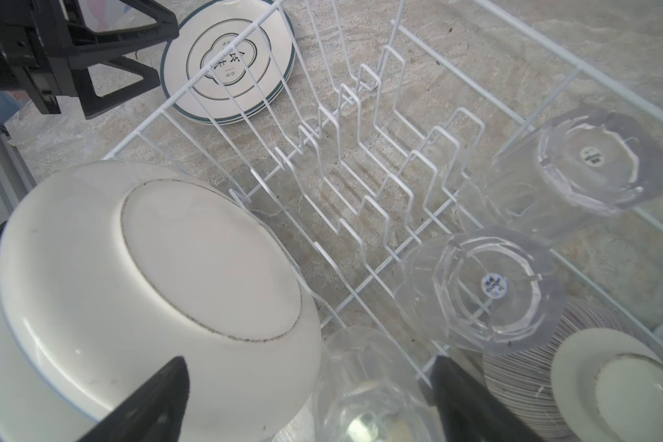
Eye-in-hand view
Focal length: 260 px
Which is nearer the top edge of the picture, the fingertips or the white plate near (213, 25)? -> the white plate near (213, 25)
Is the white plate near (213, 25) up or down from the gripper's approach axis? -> up
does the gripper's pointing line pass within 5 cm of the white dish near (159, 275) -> no
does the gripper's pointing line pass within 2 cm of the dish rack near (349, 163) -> no
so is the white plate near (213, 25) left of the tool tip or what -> yes
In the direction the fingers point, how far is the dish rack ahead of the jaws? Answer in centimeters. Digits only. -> 23.1
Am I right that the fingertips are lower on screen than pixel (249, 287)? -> yes
